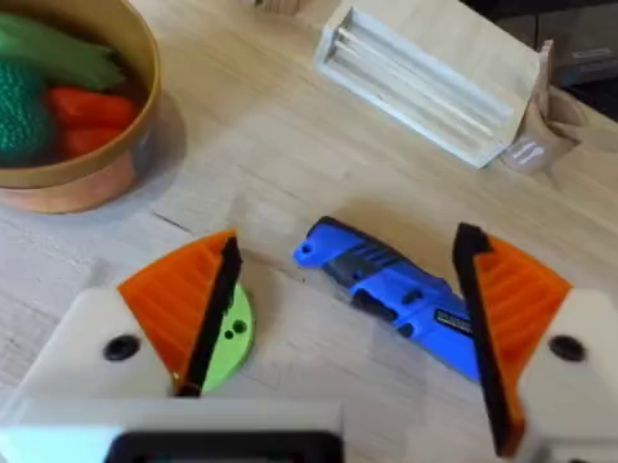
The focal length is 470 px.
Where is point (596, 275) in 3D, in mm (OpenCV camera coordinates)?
(266, 41, 422)

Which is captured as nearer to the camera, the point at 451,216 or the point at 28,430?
the point at 28,430

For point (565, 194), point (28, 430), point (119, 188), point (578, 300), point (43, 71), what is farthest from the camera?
point (565, 194)

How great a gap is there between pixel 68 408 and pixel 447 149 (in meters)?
0.391

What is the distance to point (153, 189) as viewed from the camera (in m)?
0.362

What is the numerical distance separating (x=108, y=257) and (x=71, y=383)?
245 mm

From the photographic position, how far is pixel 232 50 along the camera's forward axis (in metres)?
0.418

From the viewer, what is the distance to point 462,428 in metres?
0.352

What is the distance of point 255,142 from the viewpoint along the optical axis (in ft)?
1.288

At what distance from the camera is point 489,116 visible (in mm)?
408

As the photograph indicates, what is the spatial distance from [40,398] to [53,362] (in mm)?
11

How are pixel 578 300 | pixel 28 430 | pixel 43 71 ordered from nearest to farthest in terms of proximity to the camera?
pixel 28 430
pixel 578 300
pixel 43 71

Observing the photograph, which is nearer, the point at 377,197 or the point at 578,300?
the point at 578,300

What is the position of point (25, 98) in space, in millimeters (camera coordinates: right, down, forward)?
(-150, -71, 257)

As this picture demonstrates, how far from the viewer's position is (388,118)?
429 mm

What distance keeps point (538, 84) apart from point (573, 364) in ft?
1.124

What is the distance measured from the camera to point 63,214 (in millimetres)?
333

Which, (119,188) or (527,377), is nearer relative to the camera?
(527,377)

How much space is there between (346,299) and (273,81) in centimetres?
20.1

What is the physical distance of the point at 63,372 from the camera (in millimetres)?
113

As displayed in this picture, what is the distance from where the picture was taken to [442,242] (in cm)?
39.9

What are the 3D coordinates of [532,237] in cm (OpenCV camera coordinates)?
(20.4, 0.5, 42.0)

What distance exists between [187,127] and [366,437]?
0.897ft
